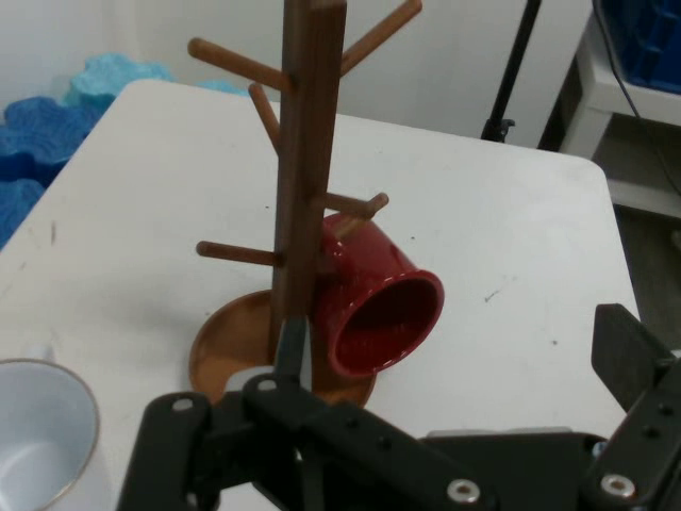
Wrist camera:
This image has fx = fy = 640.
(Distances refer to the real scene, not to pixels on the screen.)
If I drew a straight line from point (x=62, y=88) to point (x=457, y=171), how long would it be?
64.5 cm

If I drew a straight line from point (x=455, y=58) to point (x=343, y=266), how long would it be?
76.6 cm

If I drew a straight line from point (x=514, y=340) to point (x=410, y=320), how long would it be?
13.0 cm

